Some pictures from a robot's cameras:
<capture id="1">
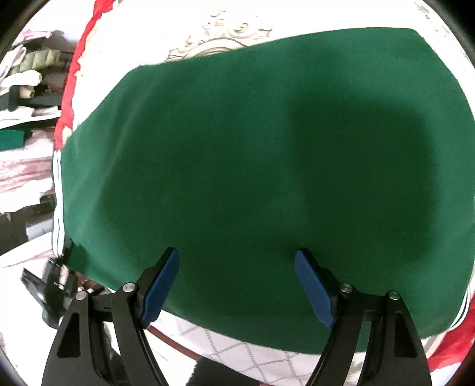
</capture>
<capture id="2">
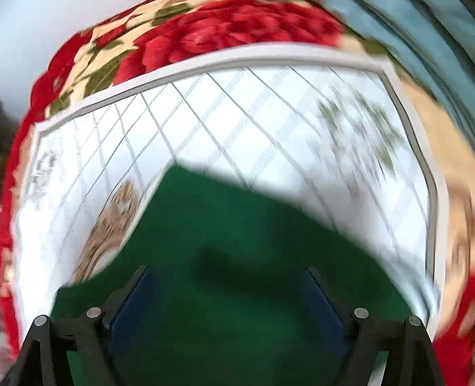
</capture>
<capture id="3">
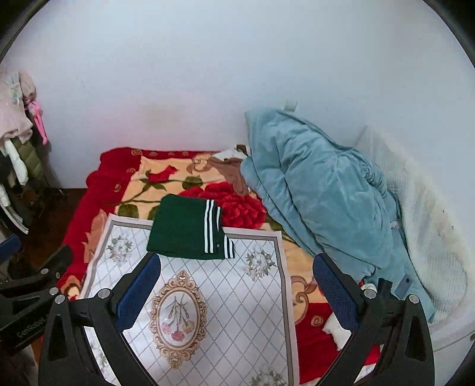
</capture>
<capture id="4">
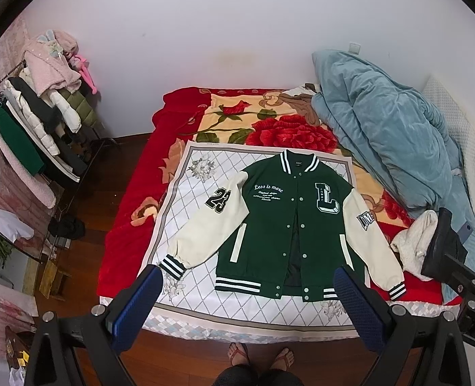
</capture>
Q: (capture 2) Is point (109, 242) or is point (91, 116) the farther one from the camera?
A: The farther one is point (91, 116).
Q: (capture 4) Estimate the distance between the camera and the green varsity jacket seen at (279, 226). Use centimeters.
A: 76.9 cm from the camera.
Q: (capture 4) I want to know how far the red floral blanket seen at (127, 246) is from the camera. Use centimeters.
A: Looks like 75.5 cm.
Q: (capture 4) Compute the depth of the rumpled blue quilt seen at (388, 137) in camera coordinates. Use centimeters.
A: It's 70.9 cm away.
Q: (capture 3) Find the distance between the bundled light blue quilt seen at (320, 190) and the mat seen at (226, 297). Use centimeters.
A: I get 55.6 cm.
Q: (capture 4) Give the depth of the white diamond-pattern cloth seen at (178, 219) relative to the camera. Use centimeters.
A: 82.2 cm or so.
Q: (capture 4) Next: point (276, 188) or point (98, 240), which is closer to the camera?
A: Point (276, 188) is in front.
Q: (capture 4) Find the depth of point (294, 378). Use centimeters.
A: Close to 52.9 cm.
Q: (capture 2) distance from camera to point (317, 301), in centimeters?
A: About 7.8 cm.
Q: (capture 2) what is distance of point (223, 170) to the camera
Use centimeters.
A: The camera is 15.6 cm from point (223, 170).
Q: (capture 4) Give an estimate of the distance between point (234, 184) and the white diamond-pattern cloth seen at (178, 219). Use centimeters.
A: Roughly 27.7 cm in a straight line.
